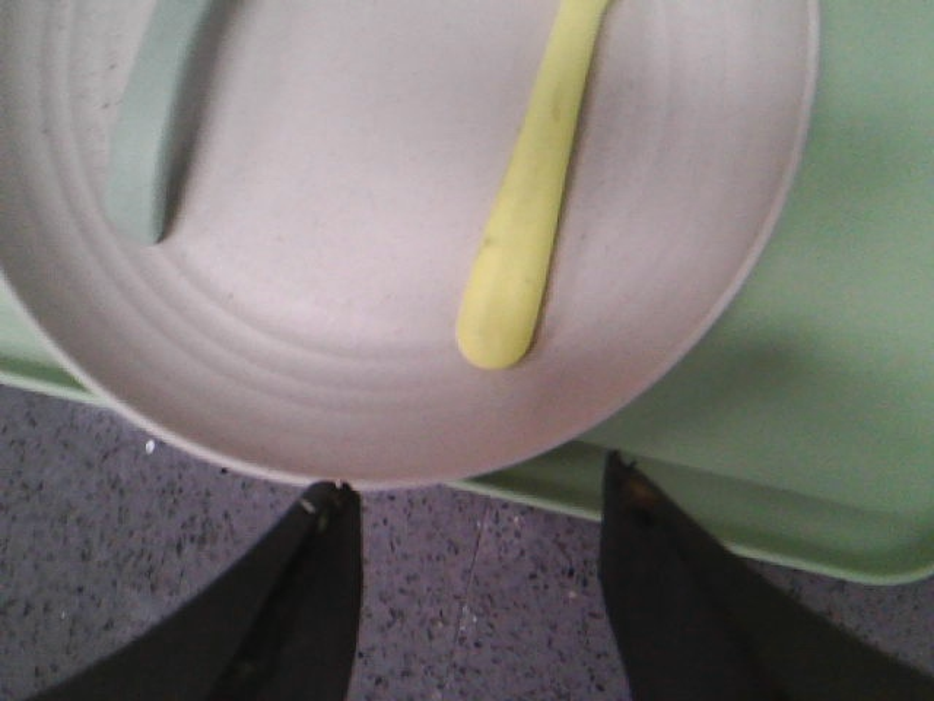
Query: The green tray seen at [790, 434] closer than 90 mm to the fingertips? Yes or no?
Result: No.
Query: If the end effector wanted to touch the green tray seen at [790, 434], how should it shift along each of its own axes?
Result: 94 mm to the right, 33 mm down, 94 mm forward.
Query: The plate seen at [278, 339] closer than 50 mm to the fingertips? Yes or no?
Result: No.
